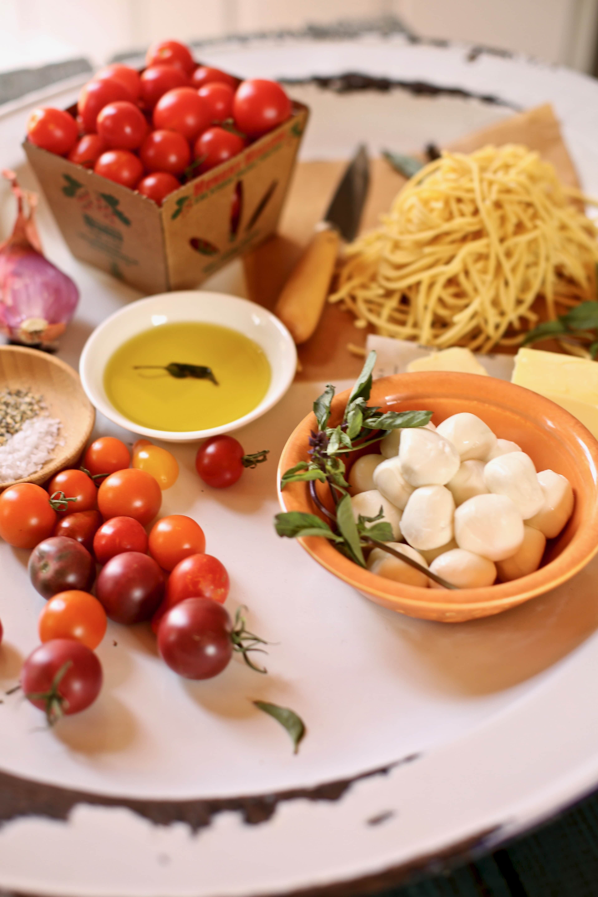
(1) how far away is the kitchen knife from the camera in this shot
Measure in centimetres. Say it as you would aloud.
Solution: sixty-one centimetres
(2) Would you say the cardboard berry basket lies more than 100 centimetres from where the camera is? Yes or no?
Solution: no
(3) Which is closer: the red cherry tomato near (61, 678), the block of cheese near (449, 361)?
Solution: the red cherry tomato
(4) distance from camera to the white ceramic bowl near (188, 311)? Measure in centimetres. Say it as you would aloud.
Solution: fifty-seven centimetres
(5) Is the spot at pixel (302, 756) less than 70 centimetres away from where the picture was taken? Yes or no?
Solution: yes
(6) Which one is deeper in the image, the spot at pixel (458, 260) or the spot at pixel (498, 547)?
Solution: the spot at pixel (458, 260)
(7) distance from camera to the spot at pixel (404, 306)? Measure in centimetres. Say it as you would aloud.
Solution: sixty-two centimetres
